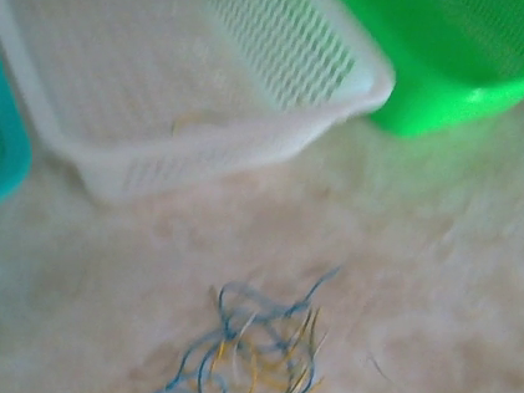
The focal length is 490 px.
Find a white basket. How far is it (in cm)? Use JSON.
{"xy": [174, 62], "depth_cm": 47.2}
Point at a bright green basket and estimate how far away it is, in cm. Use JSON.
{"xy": [476, 31], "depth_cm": 57.0}
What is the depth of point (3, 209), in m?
0.364
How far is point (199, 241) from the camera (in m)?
0.383
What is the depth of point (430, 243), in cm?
43.0
